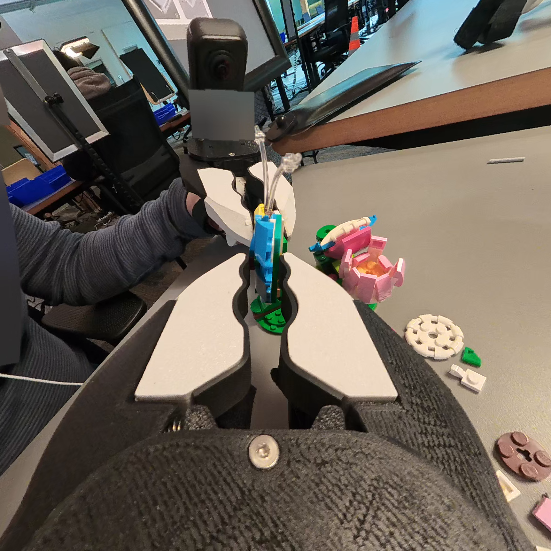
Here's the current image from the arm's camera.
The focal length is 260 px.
Say how far the white round plate at x=433, y=336 is from the surface at x=528, y=127. No need to be exact. Answer in a sentence. -> A straight line from the white round plate at x=433, y=336 to the surface at x=528, y=127 would be 28 cm long.
Say how far the brown round plate at x=524, y=455 is from the blue wing at x=263, y=248. No need to be exact. Answer in a sentence. -> A straight line from the brown round plate at x=524, y=455 to the blue wing at x=263, y=248 would be 14 cm long.
Say how far the surface at x=378, y=189 is from the surface at x=496, y=337. No need to be exact. Answer in a sentence. -> A straight line from the surface at x=378, y=189 to the surface at x=496, y=337 would be 19 cm long.
Say how far the surface at x=117, y=402 is from the surface at x=49, y=288. No need to be exact. Answer in a sentence. -> A straight line from the surface at x=117, y=402 to the surface at x=49, y=288 would be 40 cm long.
